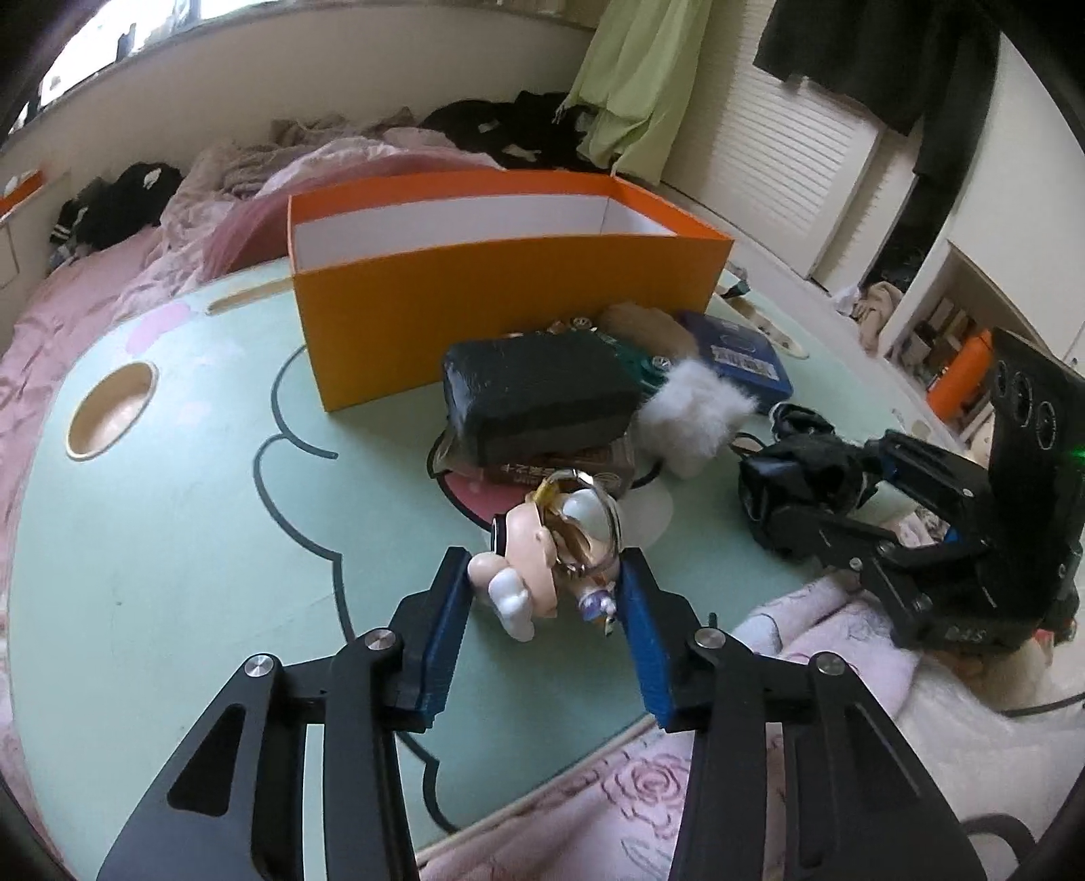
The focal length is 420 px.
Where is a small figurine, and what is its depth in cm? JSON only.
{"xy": [559, 539], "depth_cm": 10.9}
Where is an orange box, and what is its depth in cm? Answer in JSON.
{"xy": [405, 267], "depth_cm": 13.9}
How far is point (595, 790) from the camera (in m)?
0.079
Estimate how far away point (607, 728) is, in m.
0.104
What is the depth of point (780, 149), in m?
0.651
